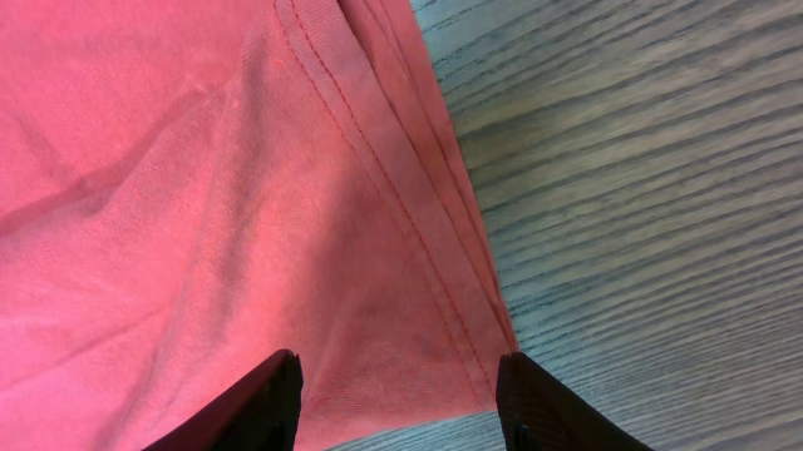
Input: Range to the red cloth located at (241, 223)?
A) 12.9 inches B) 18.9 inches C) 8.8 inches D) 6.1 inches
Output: D
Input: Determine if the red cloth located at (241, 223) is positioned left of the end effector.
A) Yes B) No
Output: A
